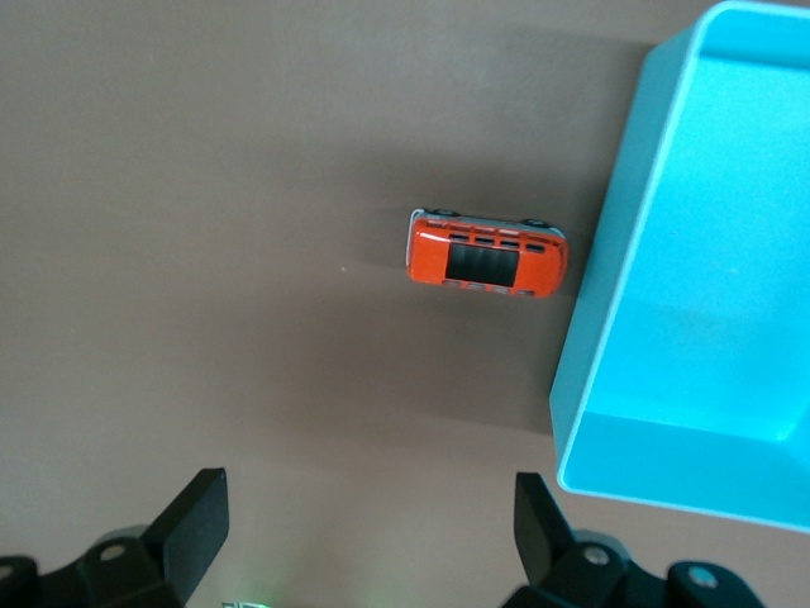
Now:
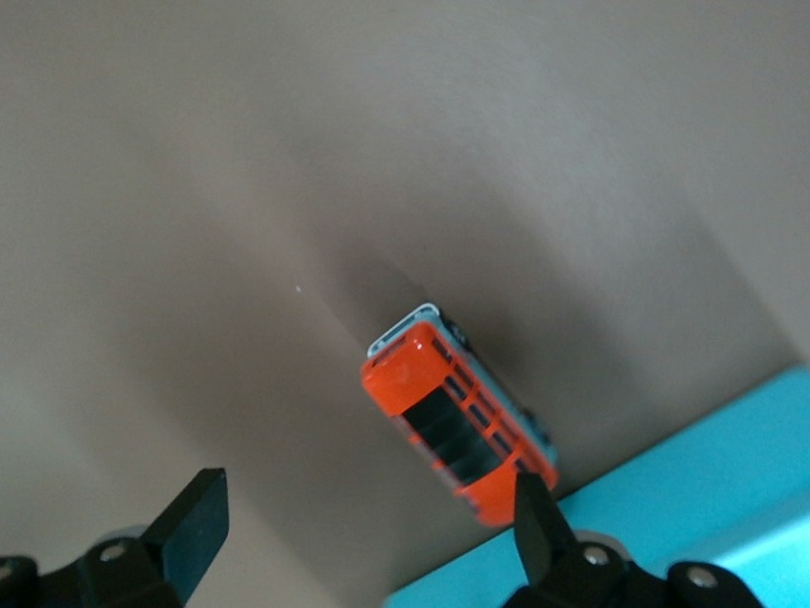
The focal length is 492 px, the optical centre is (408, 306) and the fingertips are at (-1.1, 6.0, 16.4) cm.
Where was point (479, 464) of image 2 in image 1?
[506, 266]
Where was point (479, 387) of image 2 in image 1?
[475, 227]
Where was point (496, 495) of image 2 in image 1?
[532, 274]
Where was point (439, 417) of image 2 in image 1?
[461, 259]
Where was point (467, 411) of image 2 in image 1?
[475, 242]
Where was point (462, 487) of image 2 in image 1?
[511, 287]
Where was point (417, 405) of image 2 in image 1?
[448, 265]
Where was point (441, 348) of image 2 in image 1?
[435, 225]
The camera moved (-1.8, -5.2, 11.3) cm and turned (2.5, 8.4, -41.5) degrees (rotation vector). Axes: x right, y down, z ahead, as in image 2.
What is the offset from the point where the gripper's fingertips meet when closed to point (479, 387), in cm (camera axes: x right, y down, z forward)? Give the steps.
Match in image 1: (475, 227)
Lens distortion: small
Without the rotation = (475, 227) rotated by (-2.5, -8.4, 41.5) degrees = (436, 286)
Parallax in y = 286 - 387 = -101 px
Pixels from centre = 286 - 306 = -20 px
Depth = (focal length · move down - pixels from centre · move ahead) / parallax = (492 · (-5.2) - (-20) · 11.3) / (-101) = (-2558.4 - (-226)) / (-101) = -2332.4 / (-101) = 23.1 cm
Right of the camera = (x - centre x) · depth / focal length = (479 - 408) · 23.1 / 492 = 3.3 cm
Down from the camera = (y - centre y) · depth / focal length = (387 - 306) · 23.1 / 492 = 3.8 cm
Offset = (right, down, depth) - fingertips = (3.3, 3.8, 23.1) - (-1.1, 6.0, 16.4) = (4.4, -2.2, 6.7) cm
Between the fingers? no
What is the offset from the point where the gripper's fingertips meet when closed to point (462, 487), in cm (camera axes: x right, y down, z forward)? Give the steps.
Match in image 1: (511, 287)
Lens distortion: small
Without the rotation = (511, 287) rotated by (-2.5, -8.4, 41.5) degrees = (423, 354)
Parallax in y = 354 - 487 = -133 px
Pixels from centre = 354 - 306 = 48 px
Depth = (focal length · move down - pixels from centre · move ahead) / parallax = (492 · (-5.2) - 48 · 11.3) / (-133) = (-2558.4 - 542.4) / (-133) = -3100.8 / (-133) = 23.3 cm
Right of the camera = (x - centre x) · depth / focal length = (462 - 408) · 23.3 / 492 = 2.6 cm
Down from the camera = (y - centre y) · depth / focal length = (487 - 306) · 23.3 / 492 = 8.6 cm
Offset = (right, down, depth) - fingertips = (2.6, 8.6, 23.3) - (-1.1, 6.0, 16.4) = (3.7, 2.6, 6.9) cm
Between the fingers? no
